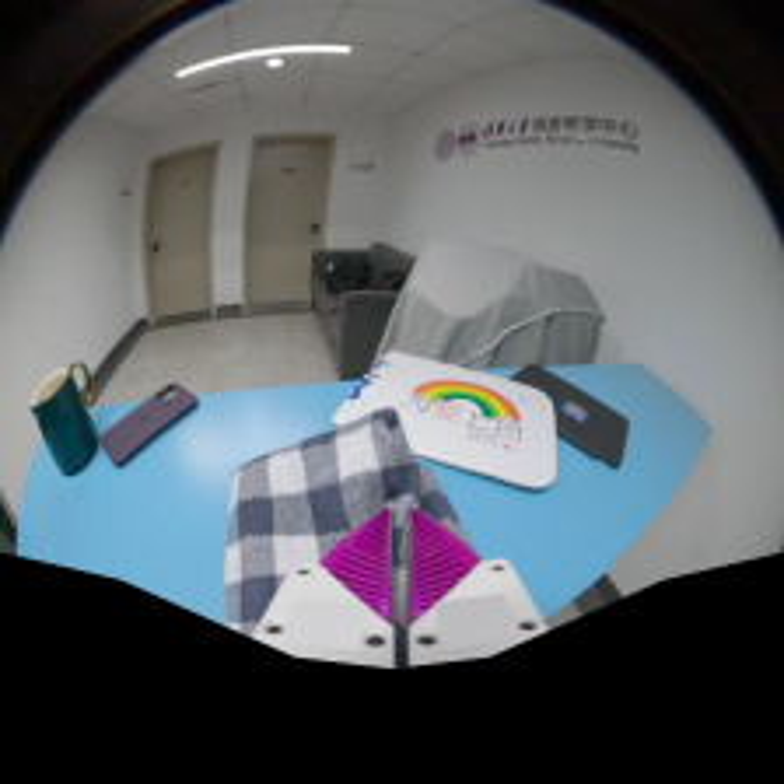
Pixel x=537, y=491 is 0.0 centimeters above the table.
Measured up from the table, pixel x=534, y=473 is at 1.6 centimeters.
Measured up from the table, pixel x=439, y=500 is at 2.6 centimeters.
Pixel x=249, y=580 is 2.0 centimeters above the table.
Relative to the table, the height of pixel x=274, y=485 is 3.2 centimeters.
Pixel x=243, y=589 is 1.9 centimeters above the table.
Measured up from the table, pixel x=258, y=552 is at 2.1 centimeters.
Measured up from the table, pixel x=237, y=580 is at 1.6 centimeters.
